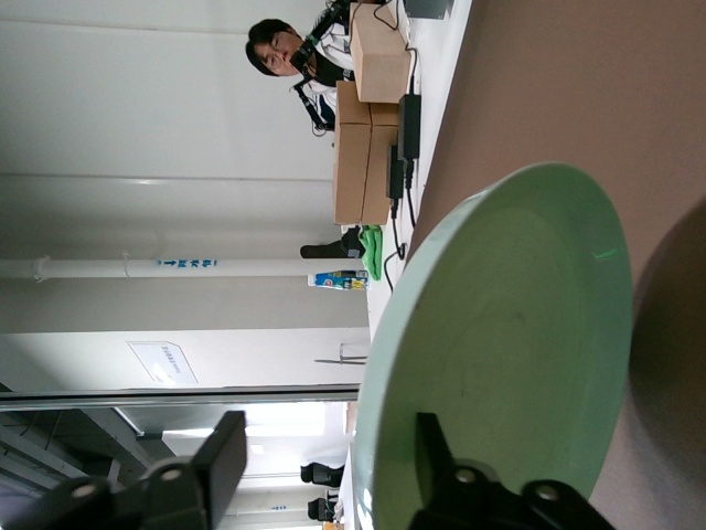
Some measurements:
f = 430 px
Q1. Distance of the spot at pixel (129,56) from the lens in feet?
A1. roughly 7.0 ft

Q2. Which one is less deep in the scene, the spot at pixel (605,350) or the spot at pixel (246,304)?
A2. the spot at pixel (605,350)

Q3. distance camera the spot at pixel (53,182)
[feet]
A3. roughly 8.5 ft

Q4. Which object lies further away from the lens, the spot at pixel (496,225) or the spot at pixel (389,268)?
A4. the spot at pixel (389,268)

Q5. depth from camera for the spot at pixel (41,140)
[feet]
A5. roughly 7.9 ft

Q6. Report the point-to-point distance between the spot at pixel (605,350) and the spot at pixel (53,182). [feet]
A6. roughly 10.3 ft

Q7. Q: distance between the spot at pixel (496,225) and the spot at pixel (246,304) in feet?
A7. roughly 8.8 ft

